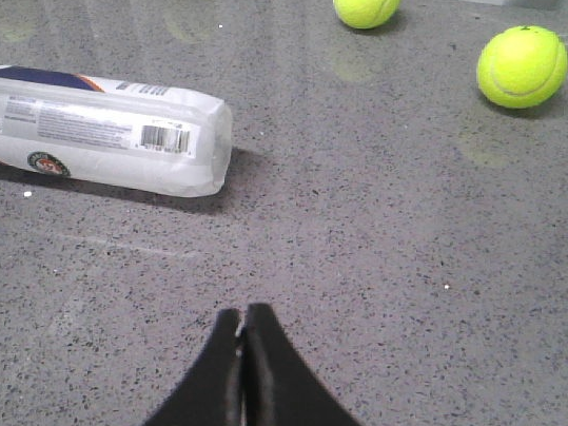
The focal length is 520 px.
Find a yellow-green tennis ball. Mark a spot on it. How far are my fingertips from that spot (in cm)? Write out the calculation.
Where the fingertips would meet: at (257, 346), depth ≈ 11.7 cm
Yellow-green tennis ball: at (523, 65), depth ≈ 40.8 cm
Ahead = object depth - fingertip depth = 40.8 - 11.7 = 29.1 cm
Right of the fingertips ≈ 21.4 cm
Down from the fingertips ≈ -13.9 cm
Straight-line distance = √(ahead² + right² + down²) = √(29.1² + 21.4² + (-13.9)²) = 38.7 cm
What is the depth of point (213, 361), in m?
0.088
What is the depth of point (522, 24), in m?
0.554
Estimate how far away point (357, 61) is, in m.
0.508
